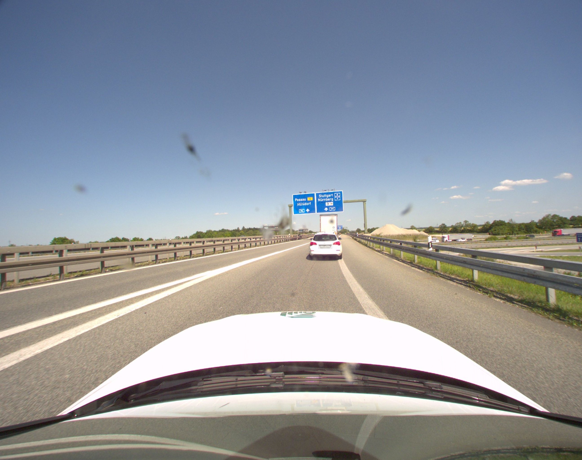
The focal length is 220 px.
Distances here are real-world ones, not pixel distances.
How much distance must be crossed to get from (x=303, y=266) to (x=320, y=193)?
34.8 meters

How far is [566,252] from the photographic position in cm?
6695

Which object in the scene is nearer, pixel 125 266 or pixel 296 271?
pixel 296 271

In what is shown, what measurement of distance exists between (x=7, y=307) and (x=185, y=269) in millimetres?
4692

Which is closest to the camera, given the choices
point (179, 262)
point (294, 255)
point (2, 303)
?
point (2, 303)

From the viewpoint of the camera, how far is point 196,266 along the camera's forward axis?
31.5 feet

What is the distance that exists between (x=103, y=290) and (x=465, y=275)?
1092 cm

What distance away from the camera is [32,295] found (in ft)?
17.5

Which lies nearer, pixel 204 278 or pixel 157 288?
pixel 157 288

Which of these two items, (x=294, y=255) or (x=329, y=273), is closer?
(x=329, y=273)

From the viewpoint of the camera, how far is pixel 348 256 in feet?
42.2

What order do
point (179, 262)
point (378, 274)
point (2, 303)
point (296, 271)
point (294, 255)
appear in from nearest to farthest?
point (2, 303), point (378, 274), point (296, 271), point (179, 262), point (294, 255)

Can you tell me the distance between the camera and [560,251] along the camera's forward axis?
68.1 m

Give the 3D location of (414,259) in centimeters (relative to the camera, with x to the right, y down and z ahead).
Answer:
(577, 147, 1049)

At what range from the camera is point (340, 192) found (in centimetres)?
4213

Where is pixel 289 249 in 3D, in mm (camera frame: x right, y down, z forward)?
(-471, 1792, 19138)

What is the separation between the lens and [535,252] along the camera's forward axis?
70544 mm

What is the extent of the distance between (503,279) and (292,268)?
6571mm

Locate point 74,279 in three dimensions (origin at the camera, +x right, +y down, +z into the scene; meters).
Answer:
(-7.33, 1.67, 7.24)

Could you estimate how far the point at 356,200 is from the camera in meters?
41.7

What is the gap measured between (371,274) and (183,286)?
5993 mm

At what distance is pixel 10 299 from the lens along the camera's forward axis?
5023mm

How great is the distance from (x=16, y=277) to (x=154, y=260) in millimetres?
5362
